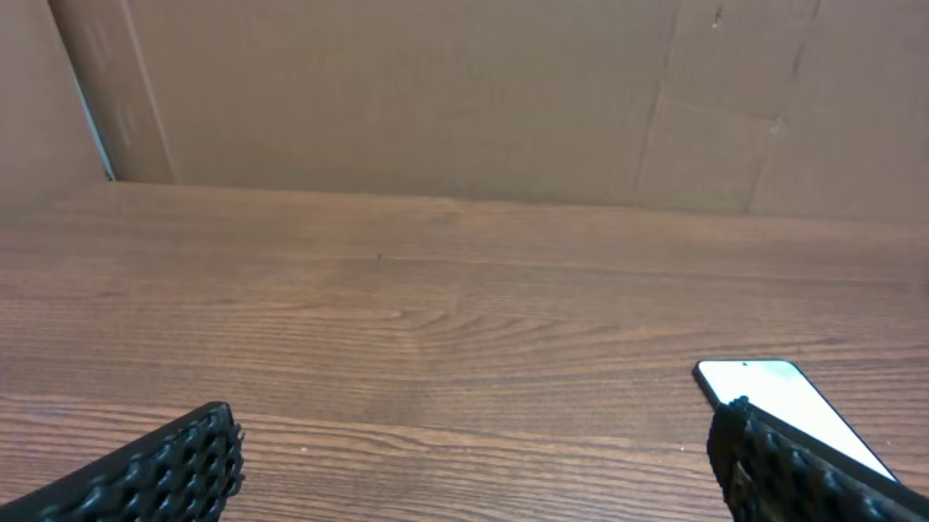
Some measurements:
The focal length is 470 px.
gripper to the phone near (x=770, y=382): go left or go right?
a) right
b) left
a)
For this image, determine the depth of the phone near (x=770, y=382).
a) 18.3 inches
b) 12.9 inches
b)
